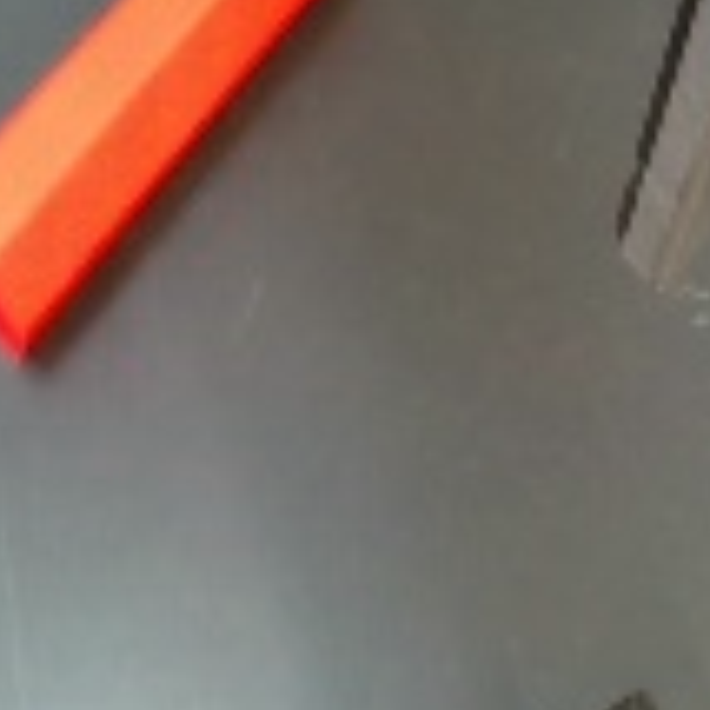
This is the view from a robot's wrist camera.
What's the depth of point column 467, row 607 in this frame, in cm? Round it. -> about 26 cm
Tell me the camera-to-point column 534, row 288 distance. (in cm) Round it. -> about 30 cm
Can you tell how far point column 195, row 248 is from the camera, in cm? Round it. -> about 30 cm
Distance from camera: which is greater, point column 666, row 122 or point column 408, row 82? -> point column 408, row 82
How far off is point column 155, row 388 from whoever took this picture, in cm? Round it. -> about 29 cm
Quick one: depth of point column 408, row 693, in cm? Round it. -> about 26 cm
